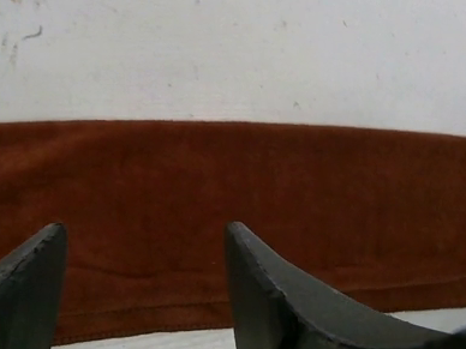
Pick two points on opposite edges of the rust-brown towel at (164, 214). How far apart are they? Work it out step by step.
Actual size ≈ 14.4 cm
Opposite edges: (164, 122), (164, 330)
Apparent size = 330 − 122 = 208 px
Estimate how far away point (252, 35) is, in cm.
37.3
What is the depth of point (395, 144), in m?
0.390
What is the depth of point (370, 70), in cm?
40.1
